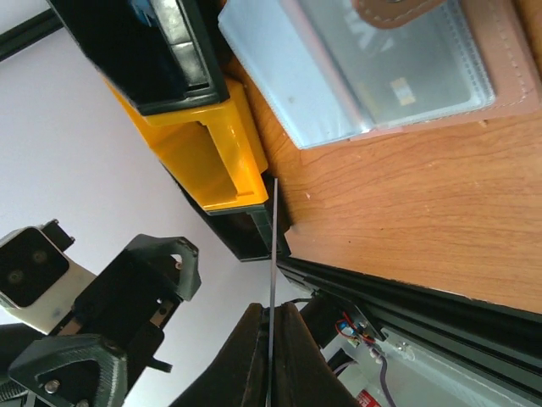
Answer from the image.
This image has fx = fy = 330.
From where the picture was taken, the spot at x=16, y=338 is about 0.26 m away.
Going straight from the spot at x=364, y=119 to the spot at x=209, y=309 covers 0.69 m.
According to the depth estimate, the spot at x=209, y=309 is 0.76 m from the camera.
